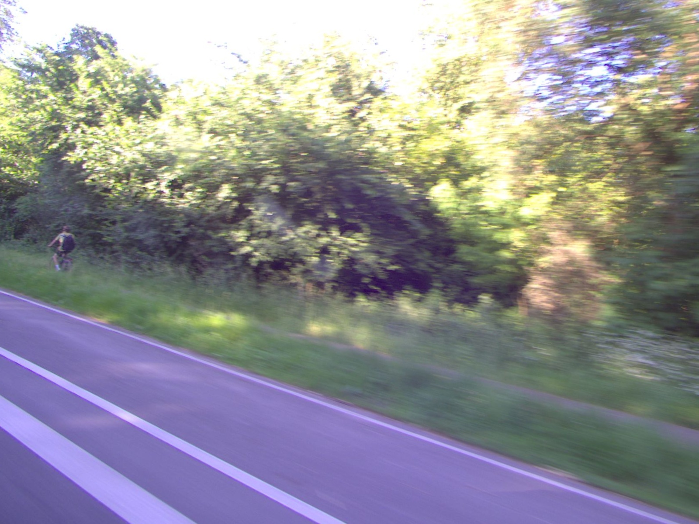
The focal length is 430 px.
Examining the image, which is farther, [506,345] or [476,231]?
[476,231]

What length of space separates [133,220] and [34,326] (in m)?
9.13

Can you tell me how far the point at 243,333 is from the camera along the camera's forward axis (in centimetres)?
790

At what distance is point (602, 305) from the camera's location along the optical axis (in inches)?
388

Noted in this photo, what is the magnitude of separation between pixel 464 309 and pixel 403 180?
4.10 meters

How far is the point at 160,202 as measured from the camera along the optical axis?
15872 millimetres

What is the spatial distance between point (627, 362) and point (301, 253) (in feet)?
24.6

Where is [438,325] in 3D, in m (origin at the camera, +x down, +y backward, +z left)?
(1.44, -10.01, -2.10)

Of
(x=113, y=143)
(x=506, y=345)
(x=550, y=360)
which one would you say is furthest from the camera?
(x=113, y=143)

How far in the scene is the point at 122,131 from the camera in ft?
53.1

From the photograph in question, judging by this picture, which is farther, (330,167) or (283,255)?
(283,255)

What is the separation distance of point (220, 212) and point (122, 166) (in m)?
4.09

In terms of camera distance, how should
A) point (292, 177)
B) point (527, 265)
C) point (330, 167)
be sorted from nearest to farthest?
point (330, 167) → point (527, 265) → point (292, 177)

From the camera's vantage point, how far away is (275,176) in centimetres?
1185

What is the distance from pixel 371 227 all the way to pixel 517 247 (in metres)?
4.28

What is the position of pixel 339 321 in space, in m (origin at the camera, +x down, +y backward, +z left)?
(1.44, -10.89, 0.25)

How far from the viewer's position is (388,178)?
12.7m

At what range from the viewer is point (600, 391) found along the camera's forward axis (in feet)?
23.0

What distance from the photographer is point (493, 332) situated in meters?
8.83

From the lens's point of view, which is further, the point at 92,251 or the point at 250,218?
the point at 92,251

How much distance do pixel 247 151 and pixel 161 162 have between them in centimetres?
528

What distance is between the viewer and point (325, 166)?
10.8 m

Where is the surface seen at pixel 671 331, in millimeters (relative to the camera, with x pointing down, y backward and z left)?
(1540, -9463, -7401)
